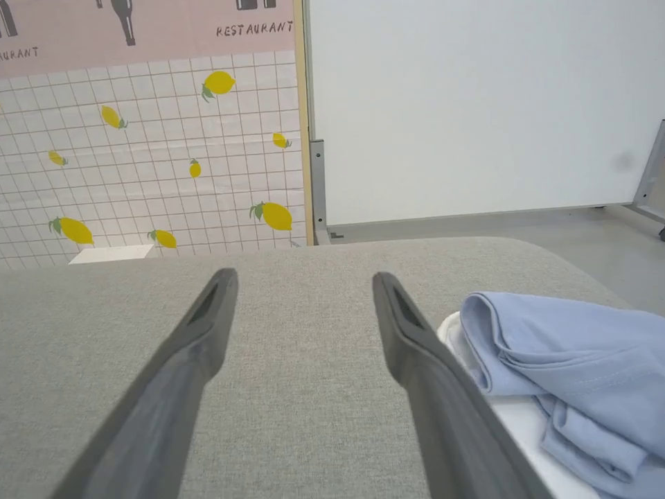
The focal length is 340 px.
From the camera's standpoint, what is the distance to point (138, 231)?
94.5 centimetres

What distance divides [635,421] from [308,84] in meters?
0.91

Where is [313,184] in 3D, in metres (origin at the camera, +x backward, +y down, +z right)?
(-1.041, -0.198, -0.057)

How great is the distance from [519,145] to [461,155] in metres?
0.18

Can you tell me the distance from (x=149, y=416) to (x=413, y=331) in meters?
0.06

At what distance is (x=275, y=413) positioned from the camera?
0.804ft

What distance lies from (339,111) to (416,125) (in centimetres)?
24.0

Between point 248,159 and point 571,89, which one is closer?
point 248,159

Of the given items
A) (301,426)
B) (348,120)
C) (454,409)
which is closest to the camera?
(454,409)

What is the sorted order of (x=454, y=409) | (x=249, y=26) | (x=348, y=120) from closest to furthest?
(x=454, y=409)
(x=249, y=26)
(x=348, y=120)

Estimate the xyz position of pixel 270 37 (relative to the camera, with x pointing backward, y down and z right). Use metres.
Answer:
(-0.764, -0.486, -0.140)

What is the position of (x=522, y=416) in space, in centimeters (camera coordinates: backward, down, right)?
(-25.2, 11.7, 13.2)

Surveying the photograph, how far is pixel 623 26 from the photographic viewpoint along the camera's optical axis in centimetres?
101.0

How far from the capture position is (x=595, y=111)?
3.683 feet

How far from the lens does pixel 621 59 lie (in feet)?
3.46

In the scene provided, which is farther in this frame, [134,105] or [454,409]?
[134,105]

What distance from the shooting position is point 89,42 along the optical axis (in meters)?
0.71

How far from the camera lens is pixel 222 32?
74.3 centimetres

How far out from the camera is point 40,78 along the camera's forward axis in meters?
0.72

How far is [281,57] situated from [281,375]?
29.83 inches

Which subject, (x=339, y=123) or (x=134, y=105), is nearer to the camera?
(x=134, y=105)

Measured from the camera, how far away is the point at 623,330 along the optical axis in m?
0.28

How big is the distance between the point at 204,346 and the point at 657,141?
161.4 cm
